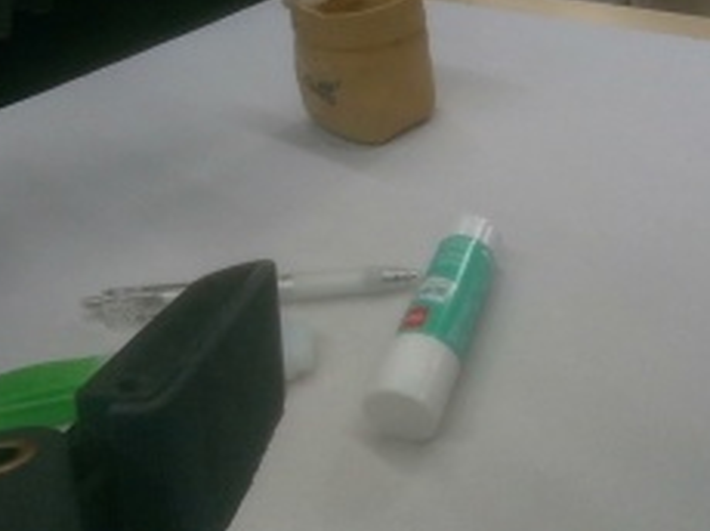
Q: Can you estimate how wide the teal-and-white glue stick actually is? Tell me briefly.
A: Somewhere near 0.023 metres.
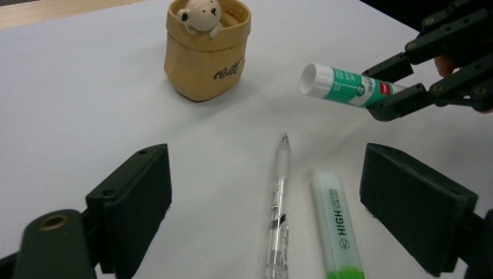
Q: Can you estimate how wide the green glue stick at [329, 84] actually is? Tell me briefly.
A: Somewhere near 0.023 metres.
